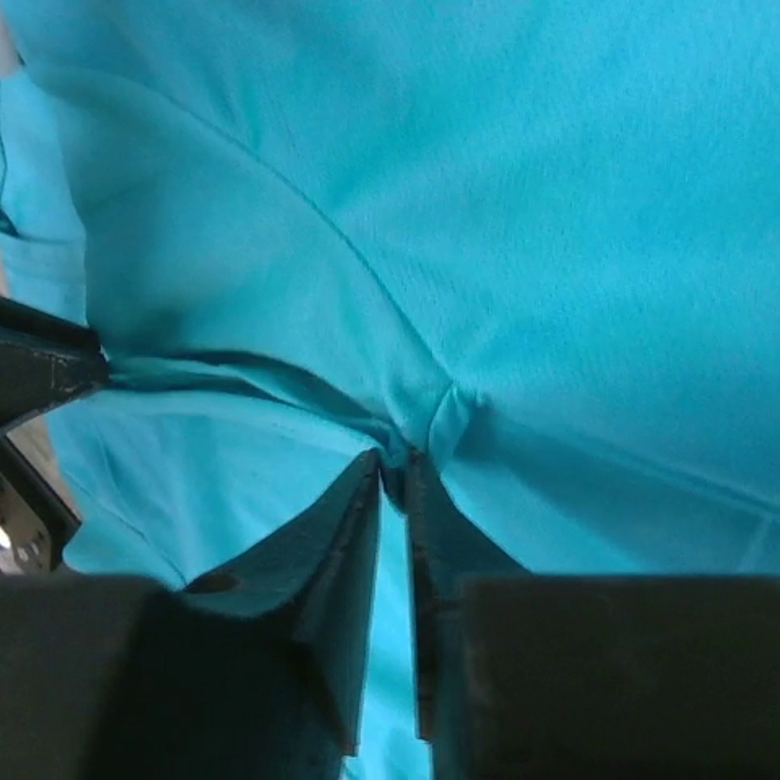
### Tell me how much farther the gripper must advance to line up with the small white tag at (5, 57). Report lengths in cm. A rough figure will do. Number only.
13

### Gripper needs to go left or right to reach the small white tag at (5, 57)?
left

